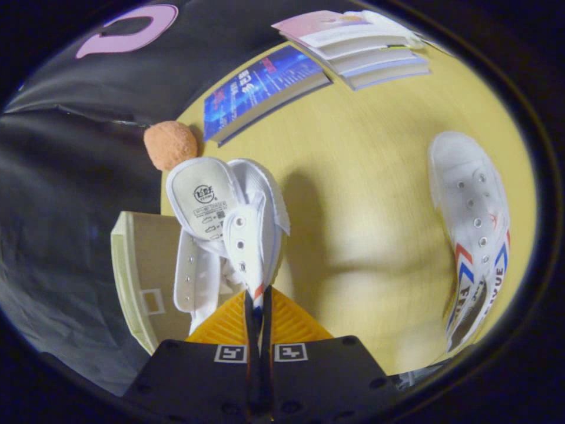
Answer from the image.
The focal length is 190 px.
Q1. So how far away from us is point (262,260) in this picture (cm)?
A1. Point (262,260) sits about 12 cm away.

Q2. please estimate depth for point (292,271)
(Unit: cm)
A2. Maybe 27 cm.

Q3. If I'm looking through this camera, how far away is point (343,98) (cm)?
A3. I'd say 23 cm.

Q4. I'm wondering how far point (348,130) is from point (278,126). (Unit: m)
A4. About 0.12 m, straight-line.

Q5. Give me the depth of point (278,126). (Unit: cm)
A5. I'd estimate 29 cm.

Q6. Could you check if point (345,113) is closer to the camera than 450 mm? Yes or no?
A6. yes

